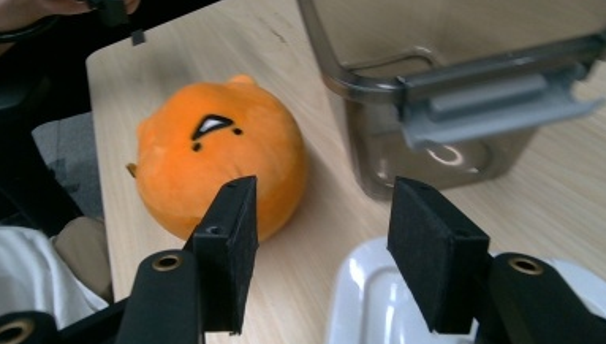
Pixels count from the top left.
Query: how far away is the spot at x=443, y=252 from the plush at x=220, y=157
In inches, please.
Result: Best guess: 6.1 inches.
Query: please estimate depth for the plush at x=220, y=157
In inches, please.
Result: Approximately 8.0 inches.
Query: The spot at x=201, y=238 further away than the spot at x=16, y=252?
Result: no
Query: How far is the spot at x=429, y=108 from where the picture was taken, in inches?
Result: Roughly 7.1 inches.
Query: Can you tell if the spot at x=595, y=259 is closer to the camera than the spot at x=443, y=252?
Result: no
